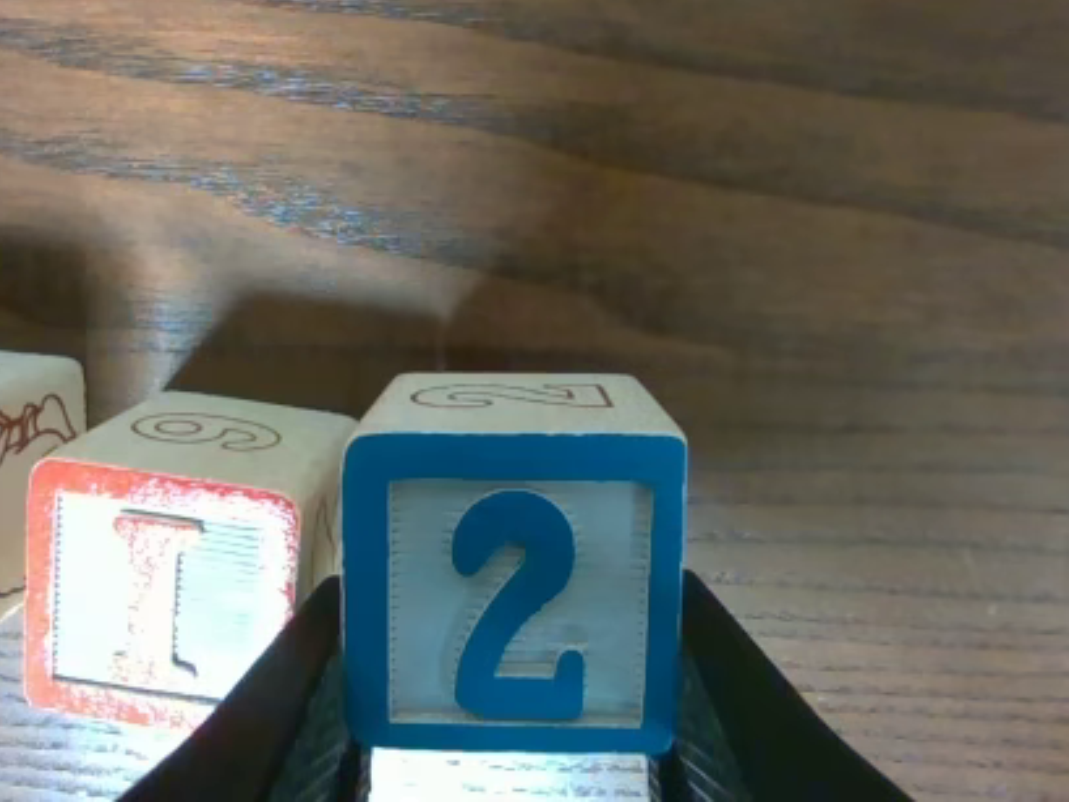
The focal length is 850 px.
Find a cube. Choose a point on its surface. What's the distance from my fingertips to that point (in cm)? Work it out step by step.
Where the fingertips would meet: pixel (494, 638), depth ≈ 9.5 cm
Cube: pixel (513, 471), depth ≈ 7.8 cm
Forward = object depth - fingertip depth = 7.8 - 9.5 = -1.7 cm
Right of the fingertips ≈ 0.2 cm
Down from the fingertips ≈ -2.2 cm
Distance = sqrt(forward^2 + right^2 + down^2) = sqrt((-1.7)^2 + 0.2^2 + (-2.2)^2) = 2.8 cm
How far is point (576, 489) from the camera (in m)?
0.078
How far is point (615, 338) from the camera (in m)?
0.113
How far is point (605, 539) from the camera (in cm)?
7.8
